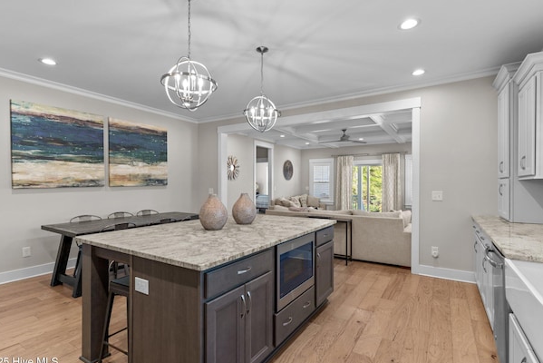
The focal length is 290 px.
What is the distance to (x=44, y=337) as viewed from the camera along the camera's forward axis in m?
2.34

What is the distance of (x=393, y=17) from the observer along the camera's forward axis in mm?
2417

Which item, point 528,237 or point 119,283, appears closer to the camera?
point 119,283

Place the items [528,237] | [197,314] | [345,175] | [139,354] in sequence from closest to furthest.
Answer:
1. [197,314]
2. [139,354]
3. [528,237]
4. [345,175]

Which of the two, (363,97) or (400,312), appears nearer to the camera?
(400,312)

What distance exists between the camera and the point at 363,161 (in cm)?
916

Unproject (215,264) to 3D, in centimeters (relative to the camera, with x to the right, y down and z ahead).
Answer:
(-29, 42, 148)

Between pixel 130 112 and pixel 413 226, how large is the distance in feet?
15.6

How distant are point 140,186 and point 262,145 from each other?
3.81 metres

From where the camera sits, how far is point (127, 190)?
4829mm

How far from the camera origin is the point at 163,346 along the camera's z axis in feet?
5.24

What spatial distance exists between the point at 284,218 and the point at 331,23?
1901 millimetres

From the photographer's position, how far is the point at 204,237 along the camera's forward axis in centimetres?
212

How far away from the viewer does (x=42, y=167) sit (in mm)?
3772

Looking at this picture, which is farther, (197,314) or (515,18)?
(515,18)

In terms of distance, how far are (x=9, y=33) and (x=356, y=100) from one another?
4079 millimetres

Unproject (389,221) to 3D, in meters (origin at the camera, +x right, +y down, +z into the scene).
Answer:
(1.74, 0.60, 4.37)

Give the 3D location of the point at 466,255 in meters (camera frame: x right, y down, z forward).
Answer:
(2.44, 0.93, 3.71)

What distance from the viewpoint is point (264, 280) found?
193 cm

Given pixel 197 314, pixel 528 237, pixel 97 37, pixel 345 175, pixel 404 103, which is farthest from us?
pixel 345 175

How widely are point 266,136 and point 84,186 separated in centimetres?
461

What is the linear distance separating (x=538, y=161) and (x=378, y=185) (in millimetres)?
6737

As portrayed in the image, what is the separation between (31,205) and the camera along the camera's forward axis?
12.2 feet
